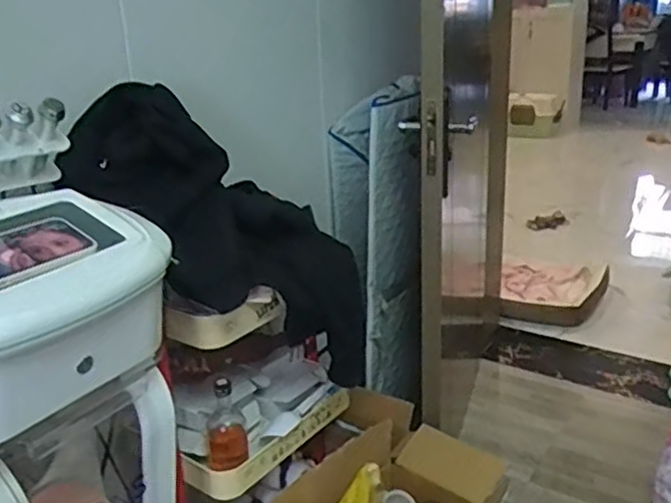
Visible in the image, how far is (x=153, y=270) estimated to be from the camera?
0.864 meters

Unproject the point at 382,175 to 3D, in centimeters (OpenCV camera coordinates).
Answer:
(10.4, -16.9, 154.9)

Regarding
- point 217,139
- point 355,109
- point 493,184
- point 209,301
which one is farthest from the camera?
point 493,184

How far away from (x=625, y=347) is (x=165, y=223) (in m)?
1.727

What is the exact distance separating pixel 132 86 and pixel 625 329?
1881 mm

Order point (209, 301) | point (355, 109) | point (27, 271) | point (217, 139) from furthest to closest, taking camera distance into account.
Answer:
point (355, 109), point (217, 139), point (209, 301), point (27, 271)

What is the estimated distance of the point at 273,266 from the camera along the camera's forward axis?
1.153m

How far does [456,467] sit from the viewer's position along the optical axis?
4.774 ft

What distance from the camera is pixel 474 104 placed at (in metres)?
2.066

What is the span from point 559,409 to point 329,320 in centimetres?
105.0

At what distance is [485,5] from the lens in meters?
1.897

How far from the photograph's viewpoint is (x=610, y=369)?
2175 millimetres

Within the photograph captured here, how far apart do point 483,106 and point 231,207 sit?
3.763 ft

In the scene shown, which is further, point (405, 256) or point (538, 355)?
point (538, 355)

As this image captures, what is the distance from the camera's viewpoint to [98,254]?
32.83 inches

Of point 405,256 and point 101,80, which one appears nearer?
point 101,80

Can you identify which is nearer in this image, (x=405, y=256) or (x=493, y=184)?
(x=405, y=256)

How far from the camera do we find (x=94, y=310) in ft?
2.643

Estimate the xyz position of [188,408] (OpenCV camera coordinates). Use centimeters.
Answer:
(-26.0, 27.7, 122.5)

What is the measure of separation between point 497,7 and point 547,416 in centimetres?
120.0

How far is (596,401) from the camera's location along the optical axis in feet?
6.548

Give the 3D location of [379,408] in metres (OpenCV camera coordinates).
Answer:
(0.101, 0.362, 1.597)

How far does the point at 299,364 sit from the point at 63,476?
0.501 m
